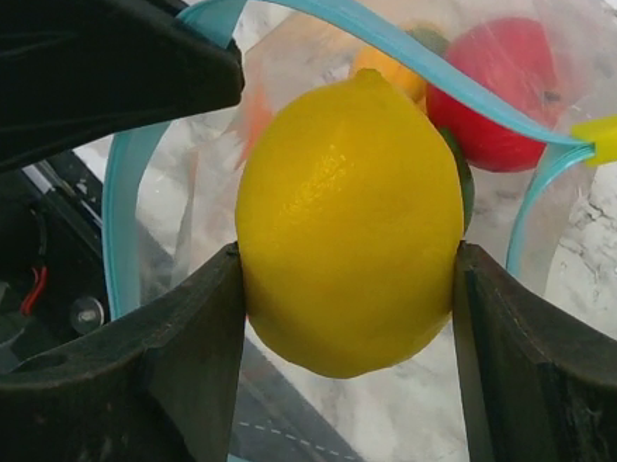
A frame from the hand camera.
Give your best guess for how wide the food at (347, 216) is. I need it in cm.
5.6 centimeters.
